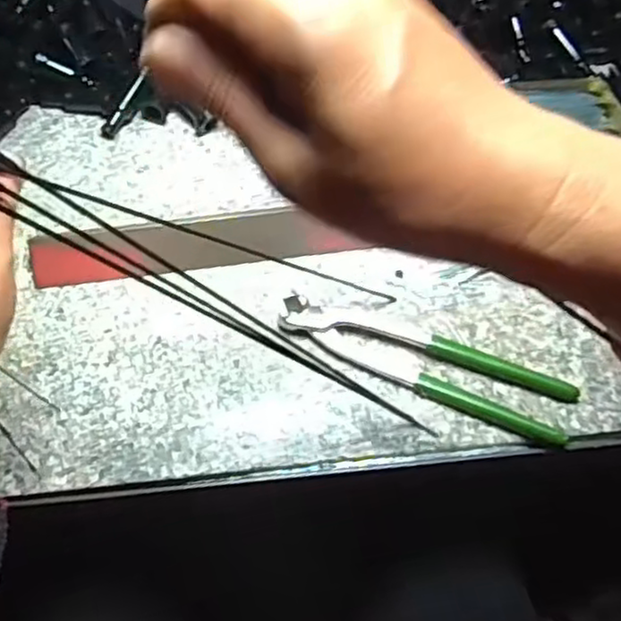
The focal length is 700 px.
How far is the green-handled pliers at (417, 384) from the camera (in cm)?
46.8
